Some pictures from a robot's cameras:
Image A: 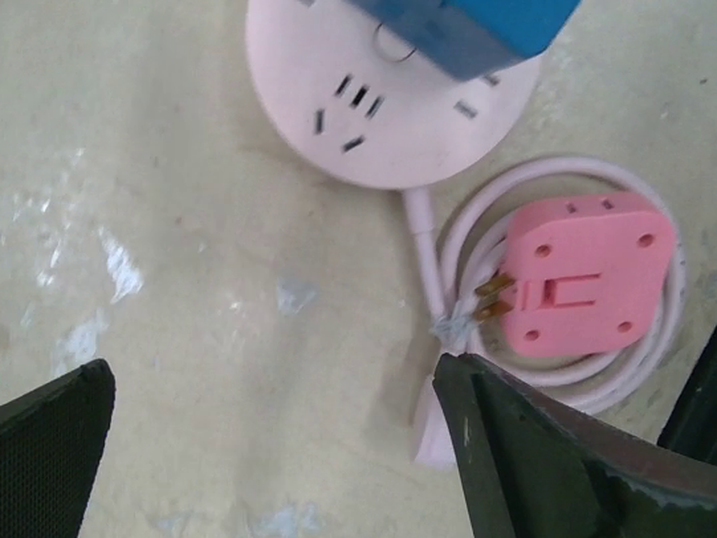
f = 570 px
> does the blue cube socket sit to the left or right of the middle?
right
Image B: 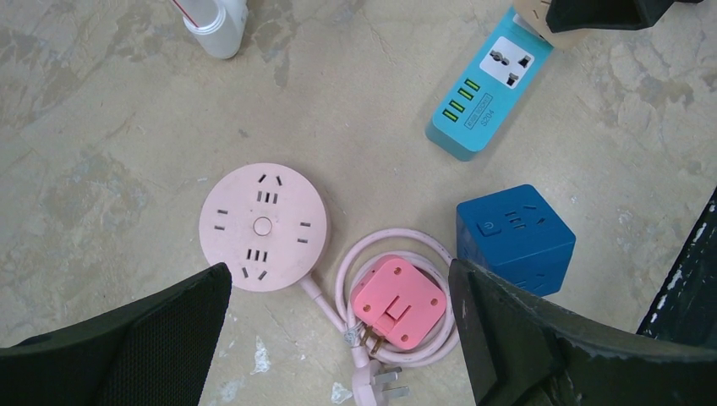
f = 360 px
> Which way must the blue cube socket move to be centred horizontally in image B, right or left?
left
